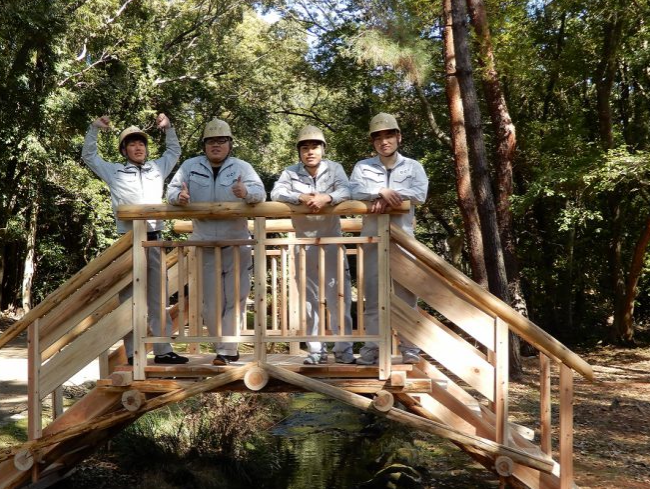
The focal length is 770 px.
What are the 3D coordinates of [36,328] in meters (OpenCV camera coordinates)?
(-2.34, 0.68, 6.13)

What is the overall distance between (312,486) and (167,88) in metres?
16.2

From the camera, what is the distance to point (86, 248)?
82.1 feet

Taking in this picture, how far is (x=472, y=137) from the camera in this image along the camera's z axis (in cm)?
1306

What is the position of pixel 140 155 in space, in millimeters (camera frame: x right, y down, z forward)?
(-1544, -741, 6415)

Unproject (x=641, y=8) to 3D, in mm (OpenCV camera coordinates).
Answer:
(6569, -4887, 16545)

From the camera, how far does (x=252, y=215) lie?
5.68 meters

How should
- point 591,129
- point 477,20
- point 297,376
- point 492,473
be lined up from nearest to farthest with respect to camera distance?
point 297,376 < point 492,473 < point 477,20 < point 591,129

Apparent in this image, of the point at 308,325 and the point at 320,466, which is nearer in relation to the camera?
the point at 308,325

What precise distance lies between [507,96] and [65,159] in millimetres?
11558

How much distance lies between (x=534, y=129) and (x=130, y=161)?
14131mm

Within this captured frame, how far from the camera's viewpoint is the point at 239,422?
9.52m

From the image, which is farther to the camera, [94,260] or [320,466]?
[320,466]

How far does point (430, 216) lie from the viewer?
24.9 meters

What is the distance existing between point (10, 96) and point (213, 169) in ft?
40.0

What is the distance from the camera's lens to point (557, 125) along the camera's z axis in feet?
61.6

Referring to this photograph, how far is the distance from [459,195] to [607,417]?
4.84 meters

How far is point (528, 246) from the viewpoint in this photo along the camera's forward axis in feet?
73.3

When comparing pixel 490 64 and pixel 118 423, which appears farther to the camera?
pixel 490 64

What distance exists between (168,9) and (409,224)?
19622 mm

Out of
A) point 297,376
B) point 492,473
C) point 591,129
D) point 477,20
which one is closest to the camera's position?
point 297,376

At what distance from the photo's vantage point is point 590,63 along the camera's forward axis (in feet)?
64.4

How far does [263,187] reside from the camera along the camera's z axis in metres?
5.96
